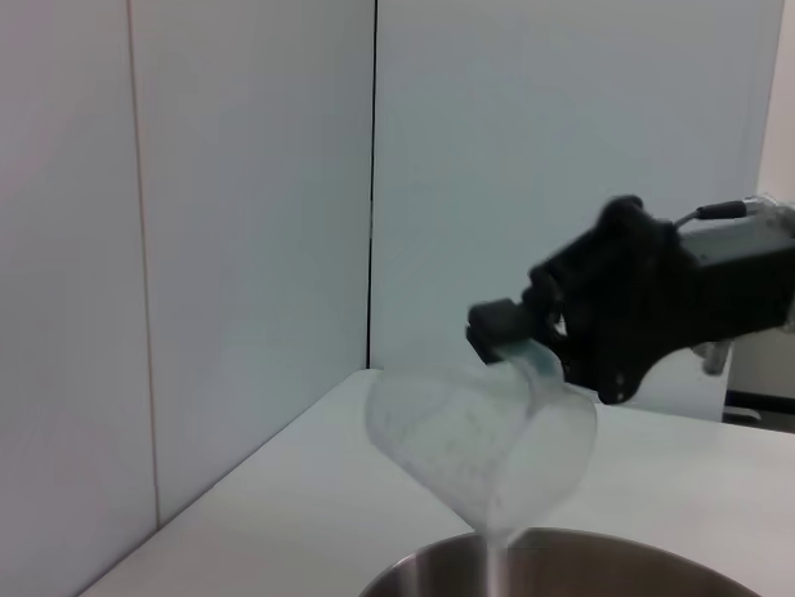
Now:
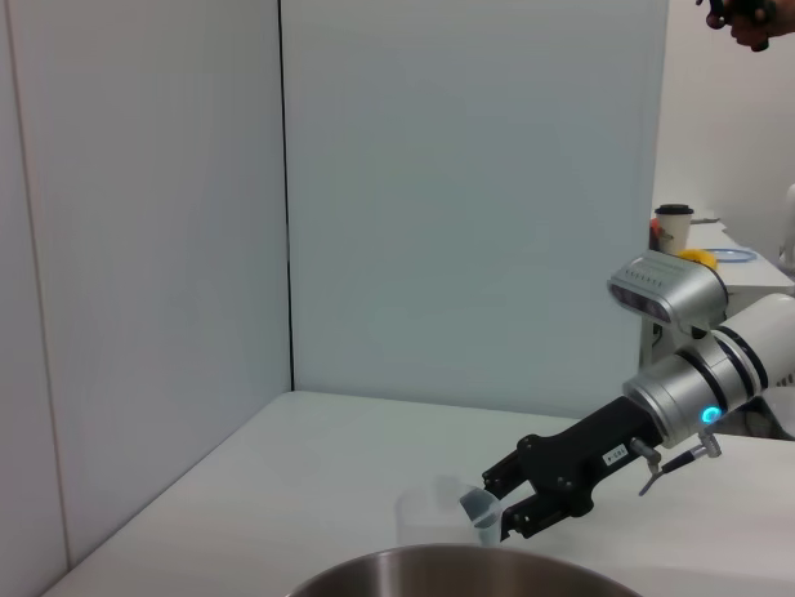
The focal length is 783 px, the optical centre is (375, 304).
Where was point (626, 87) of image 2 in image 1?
[735, 69]
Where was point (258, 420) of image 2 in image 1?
[334, 395]
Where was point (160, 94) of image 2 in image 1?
[262, 64]
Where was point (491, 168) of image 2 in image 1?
[585, 150]
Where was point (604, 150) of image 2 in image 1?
[708, 134]
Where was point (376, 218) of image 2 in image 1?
[462, 198]
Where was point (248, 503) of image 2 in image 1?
[328, 475]
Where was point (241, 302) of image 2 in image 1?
[324, 276]
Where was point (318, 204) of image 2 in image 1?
[403, 181]
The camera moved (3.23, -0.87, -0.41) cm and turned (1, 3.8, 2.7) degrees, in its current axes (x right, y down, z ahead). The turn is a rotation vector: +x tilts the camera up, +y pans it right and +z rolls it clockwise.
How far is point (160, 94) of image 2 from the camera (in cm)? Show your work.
Same point in image 1: (262, 64)
Lens distortion: small
With the camera's turn undone = (262, 64) rotated by (-1, -3.8, -2.7) degrees = (198, 83)
Shift in x = 198 - 160 = 38 px
Pixels from centre = 198 - 375 = -177 px
Depth = (focal length * move right - pixels from centre * move ahead) / shift = (783 * 3.23 - (-177) * (-0.41)) / 38 = (2529.09 - 72.57) / 38 = 2456.52 / 38 = 64.6 cm
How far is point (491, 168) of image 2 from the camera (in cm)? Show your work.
Same point in image 1: (585, 150)
Lens distortion: small
With the camera's turn undone = (585, 150) rotated by (-1, -3.8, -2.7) degrees = (523, 158)
Shift in x = 523 - 491 = 32 px
Pixels from centre = 523 - 375 = 148 px
Depth = (focal length * move right - pixels from centre * move ahead) / shift = (783 * 3.23 - 148 * (-0.41)) / 32 = (2529.09 - (-60.68)) / 32 = 2589.77 / 32 = 80.9 cm
